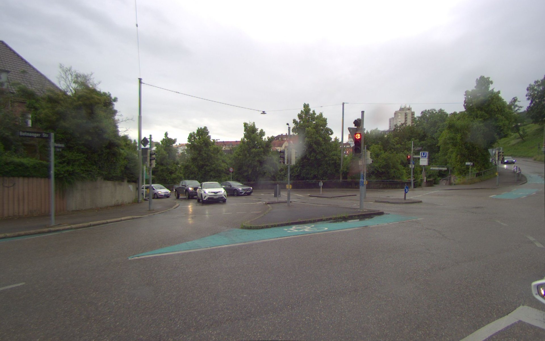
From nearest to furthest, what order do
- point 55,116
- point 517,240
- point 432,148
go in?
1. point 517,240
2. point 55,116
3. point 432,148

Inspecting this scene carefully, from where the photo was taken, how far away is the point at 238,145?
41217 mm

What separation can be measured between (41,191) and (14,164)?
1.58 m

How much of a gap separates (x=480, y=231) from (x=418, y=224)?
1.56 meters

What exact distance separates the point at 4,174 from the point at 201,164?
3430cm

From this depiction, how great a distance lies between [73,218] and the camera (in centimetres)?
1029

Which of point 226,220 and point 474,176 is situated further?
point 474,176

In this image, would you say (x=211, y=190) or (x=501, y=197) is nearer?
(x=501, y=197)

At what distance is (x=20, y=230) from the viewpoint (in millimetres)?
7949

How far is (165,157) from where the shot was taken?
48427 millimetres

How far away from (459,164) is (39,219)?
35468 millimetres

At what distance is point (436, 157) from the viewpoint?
67824 mm

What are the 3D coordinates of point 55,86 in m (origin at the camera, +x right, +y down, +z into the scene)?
(-10.02, -3.79, 12.77)

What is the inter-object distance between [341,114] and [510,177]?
18.1 m

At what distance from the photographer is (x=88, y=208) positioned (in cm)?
1413

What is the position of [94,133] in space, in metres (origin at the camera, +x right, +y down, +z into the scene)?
(-8.81, -1.84, 13.64)

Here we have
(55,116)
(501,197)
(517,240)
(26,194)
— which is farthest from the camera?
(501,197)

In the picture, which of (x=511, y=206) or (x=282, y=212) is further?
(x=511, y=206)

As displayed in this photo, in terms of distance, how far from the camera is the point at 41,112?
11.5 meters

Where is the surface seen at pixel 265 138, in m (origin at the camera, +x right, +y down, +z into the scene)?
(-1.28, -4.72, 40.57)

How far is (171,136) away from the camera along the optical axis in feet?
165

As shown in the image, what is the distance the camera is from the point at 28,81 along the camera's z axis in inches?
471

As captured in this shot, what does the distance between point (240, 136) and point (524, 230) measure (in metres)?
34.2
